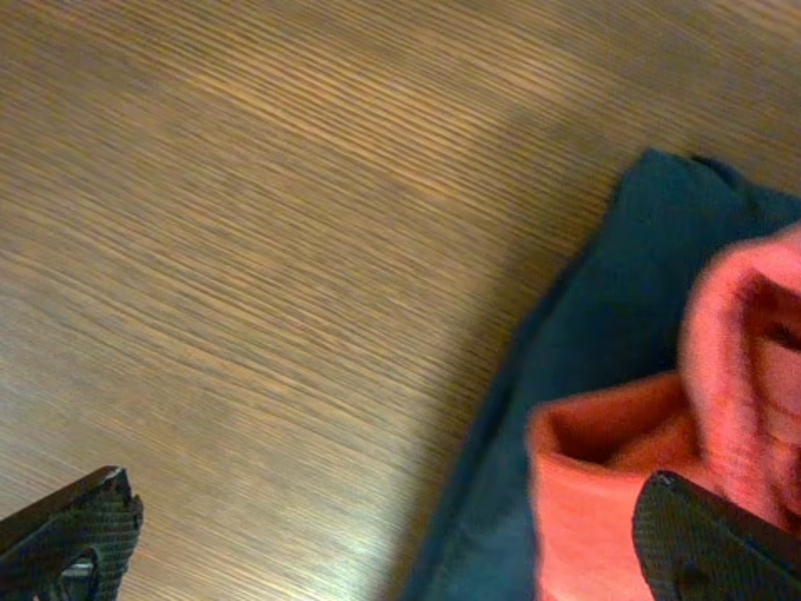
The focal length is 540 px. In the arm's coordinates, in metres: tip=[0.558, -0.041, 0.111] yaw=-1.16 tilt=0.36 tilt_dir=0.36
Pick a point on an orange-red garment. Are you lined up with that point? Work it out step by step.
Orange-red garment: pixel (785, 416)
Going straight down, the gripper lands at: (381, 368)
Error right in the picture ≈ 0.088 m
Error up in the picture ≈ 0.009 m, ignoring height (the point only appears below the landing spot because of the viewpoint)
Picture right, in the arm's axes = (cos(yaw), sin(yaw)) = (cos(-1.16), sin(-1.16)) = (0.399, -0.917)
Picture up, in the arm's axes = (-sin(yaw), cos(yaw)) = (0.917, 0.399)
Move = error right × picture right + error up × picture up = 0.088 × (0.399, -0.917) + 0.009 × (0.917, 0.399) = (0.043, -0.077) m
Goal = tip + move = (0.558, -0.041) + (0.043, -0.077) = (0.601, -0.118) m
Length of the move = √(0.043² + (-0.077)²) = 0.088 m
Lined up (within 0.02 m)? 0.088 ≥ 0.02, so no
